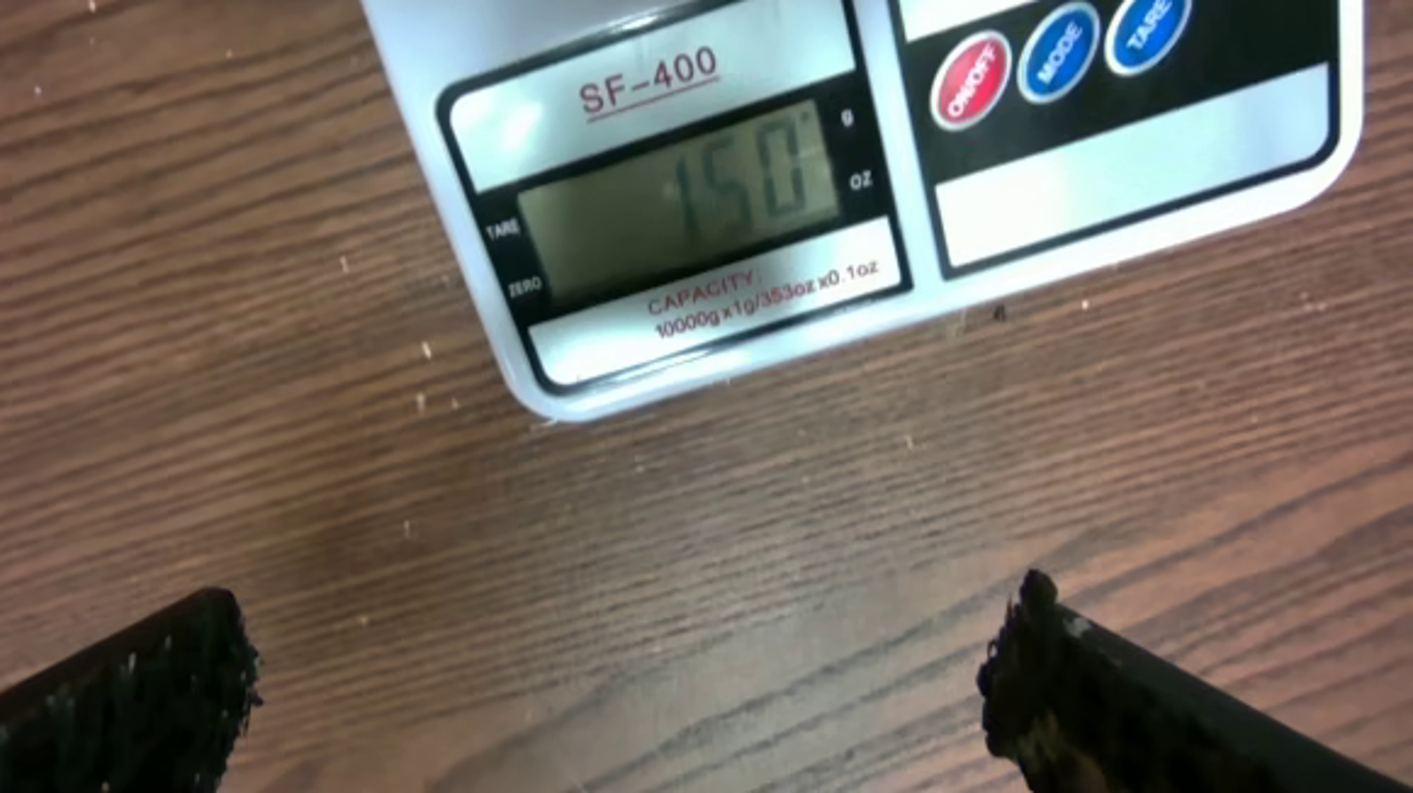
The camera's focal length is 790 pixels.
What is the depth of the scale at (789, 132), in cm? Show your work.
Physical span: about 15.5 cm
Edges: (424, 169), (1343, 169)
Apparent span = 1343 - 424 = 919 px
Distance = focal length * physical span / apparent span = 790 * 15.5 / 919 = 13.3 cm
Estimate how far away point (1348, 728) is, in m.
0.170
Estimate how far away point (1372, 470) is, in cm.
15.9
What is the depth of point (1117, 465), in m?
0.160
